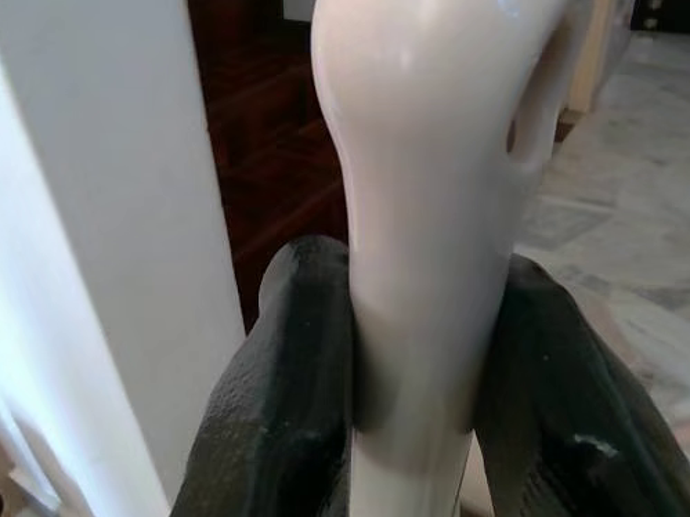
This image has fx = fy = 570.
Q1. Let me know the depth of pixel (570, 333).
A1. Roughly 6.5 centimetres

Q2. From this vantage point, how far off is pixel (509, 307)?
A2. Roughly 7.3 centimetres

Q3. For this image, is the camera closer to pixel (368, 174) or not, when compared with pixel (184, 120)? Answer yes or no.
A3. Yes

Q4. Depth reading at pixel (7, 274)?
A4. Roughly 49.3 centimetres

